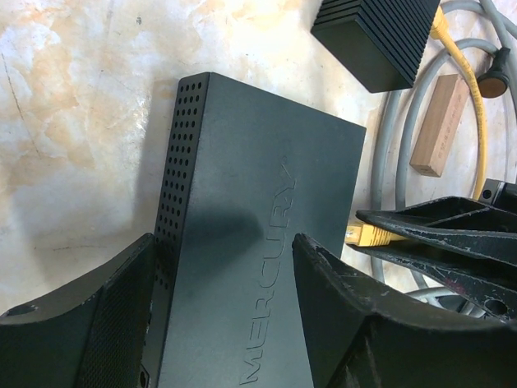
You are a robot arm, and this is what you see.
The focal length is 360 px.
Would the hand remain short of the wooden block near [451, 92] following a 27 centimetres forward move along its axis? (Y/N)
Answer:
N
lateral delta fingertips to the wooden block
Answer in cm. Roughly is fine. Don't use digits.
Answer:
right seventeen centimetres
